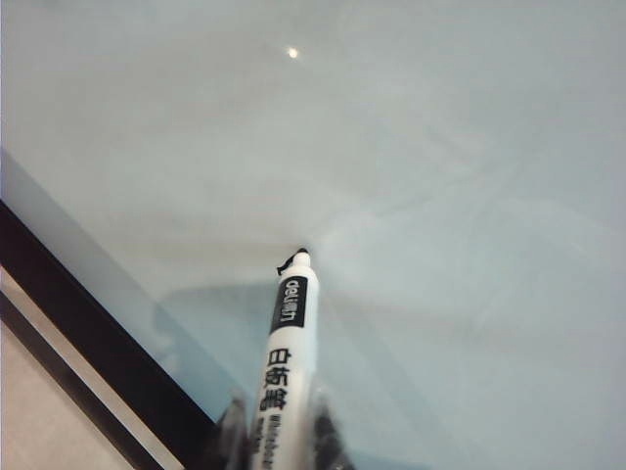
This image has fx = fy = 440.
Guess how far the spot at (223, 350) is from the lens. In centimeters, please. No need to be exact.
The image puts the spot at (223, 350) at a depth of 28cm.

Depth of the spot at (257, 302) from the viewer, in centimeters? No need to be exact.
The z-distance from the camera to the spot at (257, 302) is 23cm.

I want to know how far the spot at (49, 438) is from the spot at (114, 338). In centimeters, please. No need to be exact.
A string stretched from the spot at (49, 438) to the spot at (114, 338) would measure 73cm.

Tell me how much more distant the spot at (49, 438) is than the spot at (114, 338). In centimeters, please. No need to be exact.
Relative to the camera, the spot at (49, 438) is deeper than the spot at (114, 338) by 53cm.

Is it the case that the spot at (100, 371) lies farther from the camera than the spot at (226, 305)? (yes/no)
Yes

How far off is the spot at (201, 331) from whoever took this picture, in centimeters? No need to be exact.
The image puts the spot at (201, 331) at a depth of 29cm.

